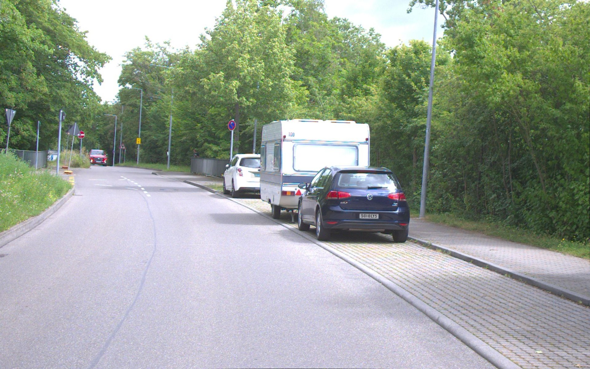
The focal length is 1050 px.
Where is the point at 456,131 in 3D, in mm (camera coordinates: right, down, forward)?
(4350, -1310, 28027)

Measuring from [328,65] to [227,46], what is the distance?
50.9ft

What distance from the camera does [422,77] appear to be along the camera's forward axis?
31.0 metres

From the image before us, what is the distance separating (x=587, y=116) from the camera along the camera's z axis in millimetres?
19479

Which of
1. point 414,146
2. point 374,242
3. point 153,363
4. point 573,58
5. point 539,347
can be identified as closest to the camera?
point 153,363

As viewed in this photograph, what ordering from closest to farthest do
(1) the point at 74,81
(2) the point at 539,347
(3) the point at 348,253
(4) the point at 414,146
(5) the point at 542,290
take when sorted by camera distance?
(2) the point at 539,347, (5) the point at 542,290, (3) the point at 348,253, (4) the point at 414,146, (1) the point at 74,81

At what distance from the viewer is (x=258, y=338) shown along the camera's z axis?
9.39 metres

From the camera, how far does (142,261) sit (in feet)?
53.4

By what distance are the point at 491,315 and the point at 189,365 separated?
388 centimetres

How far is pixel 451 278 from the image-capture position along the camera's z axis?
14.4 m

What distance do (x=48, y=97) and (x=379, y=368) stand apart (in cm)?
5505

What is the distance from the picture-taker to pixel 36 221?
71.4 ft

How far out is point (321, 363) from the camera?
832 centimetres

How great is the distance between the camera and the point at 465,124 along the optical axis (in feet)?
90.3

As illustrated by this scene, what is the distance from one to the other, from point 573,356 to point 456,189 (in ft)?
66.4

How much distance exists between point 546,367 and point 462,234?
574 inches

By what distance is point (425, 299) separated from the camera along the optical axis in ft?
39.0

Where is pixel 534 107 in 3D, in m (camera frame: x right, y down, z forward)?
(4.82, -1.46, 21.03)

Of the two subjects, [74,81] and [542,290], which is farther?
[74,81]

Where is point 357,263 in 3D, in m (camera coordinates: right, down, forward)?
(0.99, 1.27, 16.19)

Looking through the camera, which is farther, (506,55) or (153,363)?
(506,55)

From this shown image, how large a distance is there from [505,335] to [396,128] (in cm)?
2433
